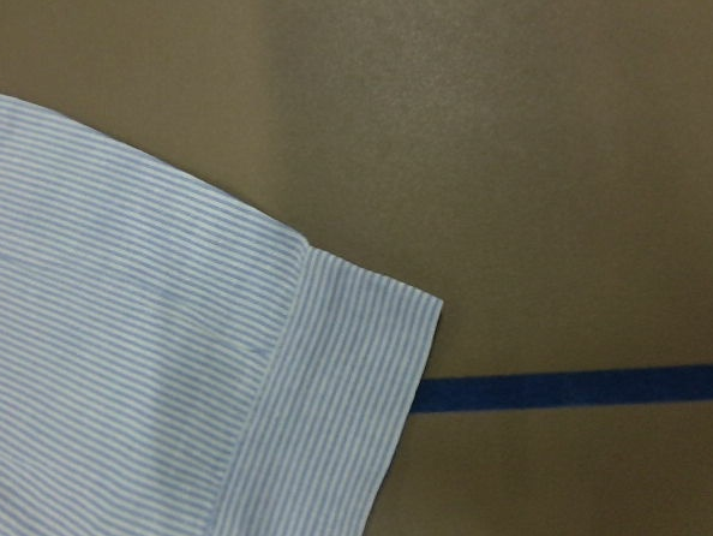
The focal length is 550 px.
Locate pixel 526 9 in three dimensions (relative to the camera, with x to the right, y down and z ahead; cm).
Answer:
(5.4, -8.2, 17.6)

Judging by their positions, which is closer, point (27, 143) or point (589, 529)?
point (589, 529)

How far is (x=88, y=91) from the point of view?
7.54 inches

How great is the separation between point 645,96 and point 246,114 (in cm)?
12.4

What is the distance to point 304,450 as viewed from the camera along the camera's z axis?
0.166 metres

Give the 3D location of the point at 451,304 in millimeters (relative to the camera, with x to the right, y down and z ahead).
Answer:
(29, 11, 168)

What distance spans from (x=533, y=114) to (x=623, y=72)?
29mm

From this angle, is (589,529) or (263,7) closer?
(589,529)

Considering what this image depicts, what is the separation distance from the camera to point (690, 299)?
0.524ft

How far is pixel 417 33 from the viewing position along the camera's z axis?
7.05 inches

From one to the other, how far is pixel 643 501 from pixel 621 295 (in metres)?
0.058

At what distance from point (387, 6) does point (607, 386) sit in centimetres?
13.6

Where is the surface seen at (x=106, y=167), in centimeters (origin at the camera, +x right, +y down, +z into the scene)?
(-8.5, -3.4, 18.6)

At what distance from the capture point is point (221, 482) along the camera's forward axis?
0.167m

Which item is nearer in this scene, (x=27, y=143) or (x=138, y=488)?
(x=138, y=488)

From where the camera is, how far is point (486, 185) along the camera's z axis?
17.1cm

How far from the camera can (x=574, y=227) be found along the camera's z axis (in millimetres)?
166

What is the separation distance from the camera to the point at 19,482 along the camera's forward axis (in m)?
0.175

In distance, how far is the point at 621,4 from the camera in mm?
172

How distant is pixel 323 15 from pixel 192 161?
2.57 inches
